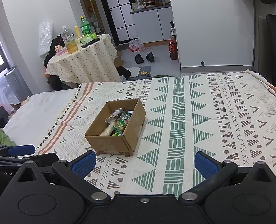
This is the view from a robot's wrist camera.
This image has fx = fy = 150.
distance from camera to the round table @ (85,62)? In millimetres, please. 1058 mm
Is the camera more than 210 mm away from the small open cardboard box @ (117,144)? Yes
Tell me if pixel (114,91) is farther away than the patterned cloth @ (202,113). Yes
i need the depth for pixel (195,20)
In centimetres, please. 134.0 cm
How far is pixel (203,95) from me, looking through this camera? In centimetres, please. 65.8 cm
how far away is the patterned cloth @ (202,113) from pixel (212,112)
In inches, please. 1.7 in
